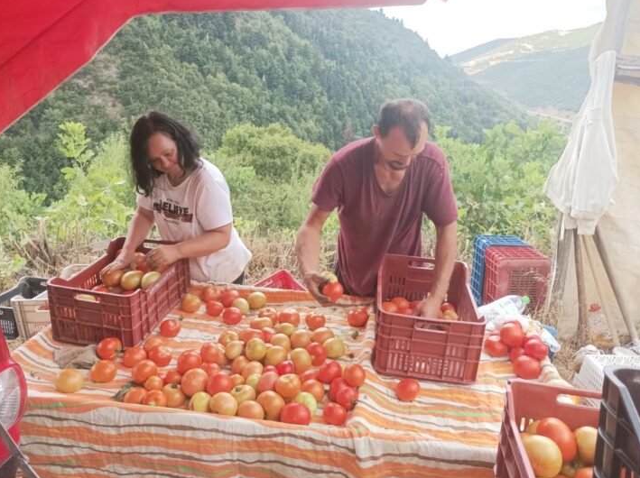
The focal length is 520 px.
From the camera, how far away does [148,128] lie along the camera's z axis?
9.88 ft

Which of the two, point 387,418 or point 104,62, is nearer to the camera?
point 387,418

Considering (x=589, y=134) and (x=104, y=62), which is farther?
(x=104, y=62)

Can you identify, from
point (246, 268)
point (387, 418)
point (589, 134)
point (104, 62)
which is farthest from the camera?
point (104, 62)

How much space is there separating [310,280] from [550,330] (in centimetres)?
186

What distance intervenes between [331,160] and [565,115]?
351 inches

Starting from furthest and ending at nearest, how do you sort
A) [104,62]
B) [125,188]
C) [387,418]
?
[104,62] → [125,188] → [387,418]

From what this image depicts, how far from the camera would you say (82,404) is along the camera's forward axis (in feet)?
6.93

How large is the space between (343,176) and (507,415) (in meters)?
1.68

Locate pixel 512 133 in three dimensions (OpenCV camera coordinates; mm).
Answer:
(3011, -1662, 8169)

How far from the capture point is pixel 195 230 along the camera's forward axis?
323 cm

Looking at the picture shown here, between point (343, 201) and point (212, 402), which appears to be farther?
point (343, 201)

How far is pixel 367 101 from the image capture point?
47.1 feet

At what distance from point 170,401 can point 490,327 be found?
1723 millimetres

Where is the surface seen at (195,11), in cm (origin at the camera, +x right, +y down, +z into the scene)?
(-54, -99, 225)

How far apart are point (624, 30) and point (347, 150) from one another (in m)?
2.52

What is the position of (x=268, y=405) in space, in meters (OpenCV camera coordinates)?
(-0.21, 0.69, 2.17)

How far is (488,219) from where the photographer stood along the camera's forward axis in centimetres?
675

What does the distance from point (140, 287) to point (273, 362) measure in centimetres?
88

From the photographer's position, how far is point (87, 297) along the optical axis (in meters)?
2.63

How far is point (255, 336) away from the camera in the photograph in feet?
8.65

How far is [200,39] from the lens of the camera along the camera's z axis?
1525 cm

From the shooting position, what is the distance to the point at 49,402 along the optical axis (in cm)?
214
